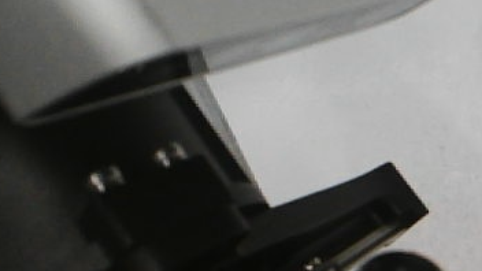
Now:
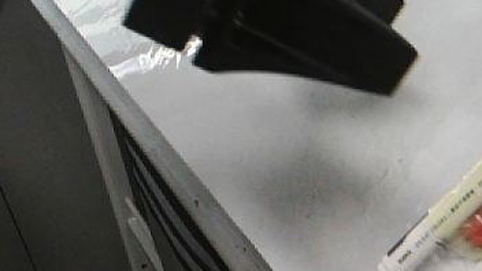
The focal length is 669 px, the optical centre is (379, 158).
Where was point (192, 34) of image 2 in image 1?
moved
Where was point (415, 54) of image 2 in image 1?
moved
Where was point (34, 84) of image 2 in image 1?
hidden
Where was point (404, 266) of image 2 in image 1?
out of view
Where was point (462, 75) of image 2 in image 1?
out of view
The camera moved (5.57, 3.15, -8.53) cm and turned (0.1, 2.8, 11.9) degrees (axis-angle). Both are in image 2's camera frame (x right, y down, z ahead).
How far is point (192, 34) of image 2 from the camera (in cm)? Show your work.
Same point in image 1: it moved, so can't triangulate
Depth ≈ 21.8 cm
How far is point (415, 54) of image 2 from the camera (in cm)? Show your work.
Same point in image 1: it moved, so can't triangulate
Depth ≈ 25.8 cm
